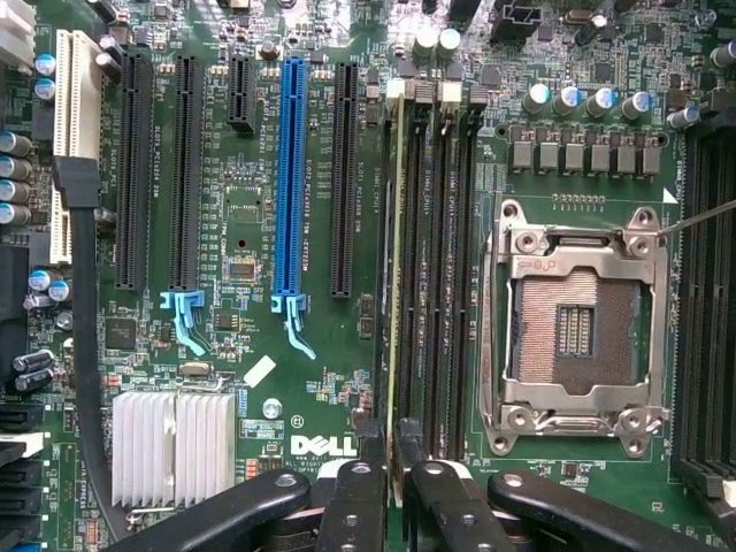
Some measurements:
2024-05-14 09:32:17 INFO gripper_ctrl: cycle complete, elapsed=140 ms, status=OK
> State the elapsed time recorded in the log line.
140 ms
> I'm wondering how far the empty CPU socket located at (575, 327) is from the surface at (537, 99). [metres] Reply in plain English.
Straight-line distance, the surface at (537, 99) to the empty CPU socket located at (575, 327): 0.091 m.
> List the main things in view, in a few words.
Motherboard, expansion slots, memory slots, CPU socket, heatsink, black cable, gripper
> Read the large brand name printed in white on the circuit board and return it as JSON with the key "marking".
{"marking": "DELL"}
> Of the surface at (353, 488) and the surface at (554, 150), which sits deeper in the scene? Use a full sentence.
Comparing the surface at (353, 488) with the surface at (554, 150), the object at greater depth is the surface at (554, 150).
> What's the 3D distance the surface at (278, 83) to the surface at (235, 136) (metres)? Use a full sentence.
A string stretched from the surface at (278, 83) to the surface at (235, 136) would measure 0.027 m.
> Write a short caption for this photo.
Robot gripper working over a green computer motherboard
